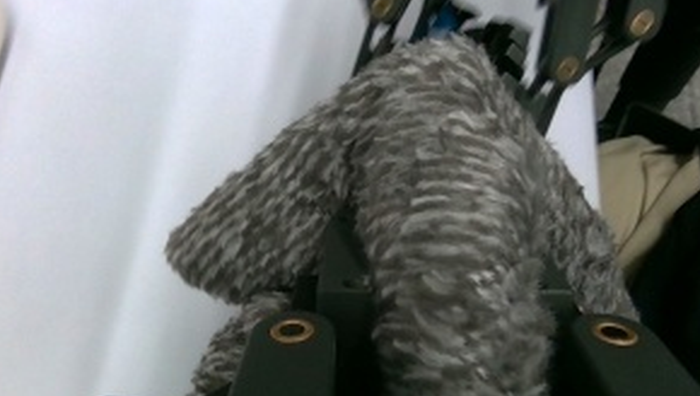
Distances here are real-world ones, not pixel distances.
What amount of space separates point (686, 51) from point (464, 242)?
490 millimetres

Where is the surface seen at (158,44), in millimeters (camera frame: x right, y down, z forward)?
(-105, -84, 294)

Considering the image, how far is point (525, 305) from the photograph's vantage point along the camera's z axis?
0.216ft

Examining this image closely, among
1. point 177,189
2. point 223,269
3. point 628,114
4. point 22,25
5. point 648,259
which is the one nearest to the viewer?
point 223,269

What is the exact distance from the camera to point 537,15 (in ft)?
1.006

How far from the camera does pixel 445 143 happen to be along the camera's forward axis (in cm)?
7.7

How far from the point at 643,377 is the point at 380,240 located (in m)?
0.037

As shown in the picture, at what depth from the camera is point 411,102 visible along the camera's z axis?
0.083 meters

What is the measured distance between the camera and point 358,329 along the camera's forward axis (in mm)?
72

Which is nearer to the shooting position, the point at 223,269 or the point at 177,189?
the point at 223,269

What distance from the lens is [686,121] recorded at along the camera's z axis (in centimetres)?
108.7

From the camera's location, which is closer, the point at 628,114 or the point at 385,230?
the point at 385,230

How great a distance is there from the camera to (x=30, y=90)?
281mm

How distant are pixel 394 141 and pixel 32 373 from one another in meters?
0.229

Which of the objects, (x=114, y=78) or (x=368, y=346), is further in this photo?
(x=114, y=78)

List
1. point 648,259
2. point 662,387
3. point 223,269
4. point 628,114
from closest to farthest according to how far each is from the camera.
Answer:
point 662,387 → point 223,269 → point 648,259 → point 628,114

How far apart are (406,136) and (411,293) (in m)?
0.026

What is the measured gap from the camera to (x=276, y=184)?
0.300ft

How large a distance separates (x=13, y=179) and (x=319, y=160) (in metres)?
0.237

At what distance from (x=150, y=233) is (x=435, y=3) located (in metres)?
0.169

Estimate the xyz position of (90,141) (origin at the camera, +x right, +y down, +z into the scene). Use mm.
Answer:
(-132, -29, 273)

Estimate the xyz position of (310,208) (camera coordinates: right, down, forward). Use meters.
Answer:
(-0.007, 0.002, 0.091)

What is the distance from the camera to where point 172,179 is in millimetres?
267
